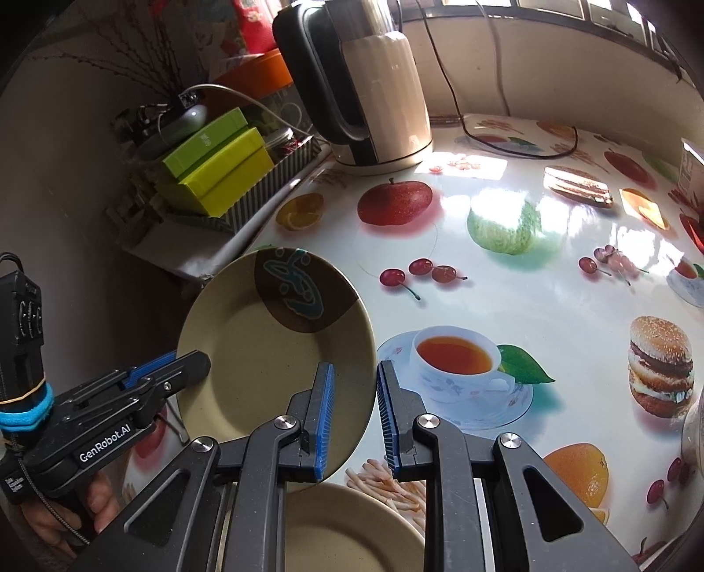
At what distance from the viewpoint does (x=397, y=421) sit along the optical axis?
78 millimetres

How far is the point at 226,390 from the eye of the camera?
0.146 m

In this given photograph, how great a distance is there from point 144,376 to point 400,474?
14.8 cm

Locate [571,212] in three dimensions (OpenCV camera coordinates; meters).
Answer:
(0.218, -0.085, 0.192)

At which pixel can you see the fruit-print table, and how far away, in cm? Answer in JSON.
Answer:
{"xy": [507, 285], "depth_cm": 18.0}

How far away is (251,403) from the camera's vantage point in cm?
13.9

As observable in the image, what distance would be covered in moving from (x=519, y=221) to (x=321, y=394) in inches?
8.97

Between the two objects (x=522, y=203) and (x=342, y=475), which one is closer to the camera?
(x=342, y=475)

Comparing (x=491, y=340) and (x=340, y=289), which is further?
(x=491, y=340)

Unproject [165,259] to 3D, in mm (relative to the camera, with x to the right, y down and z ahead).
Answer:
(-356, -75, 425)

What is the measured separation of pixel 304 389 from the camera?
132 mm

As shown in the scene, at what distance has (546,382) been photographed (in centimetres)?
13.3

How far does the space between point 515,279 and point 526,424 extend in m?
0.108

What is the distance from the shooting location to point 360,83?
0.723 ft

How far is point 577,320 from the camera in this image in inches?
5.65

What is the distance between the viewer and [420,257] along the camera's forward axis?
22.0cm

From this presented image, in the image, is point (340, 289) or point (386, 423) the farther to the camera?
point (340, 289)

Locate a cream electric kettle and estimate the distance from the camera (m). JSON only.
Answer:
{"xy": [378, 87], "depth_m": 0.225}

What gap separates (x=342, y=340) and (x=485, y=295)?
0.118 metres
